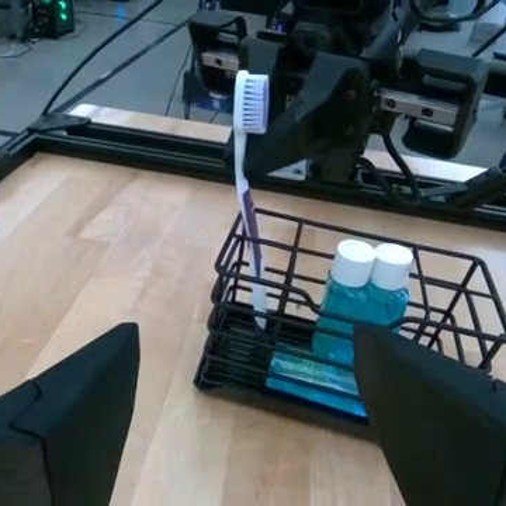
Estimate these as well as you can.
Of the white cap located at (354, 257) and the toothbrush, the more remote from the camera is the white cap.
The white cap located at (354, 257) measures 21 millimetres across.
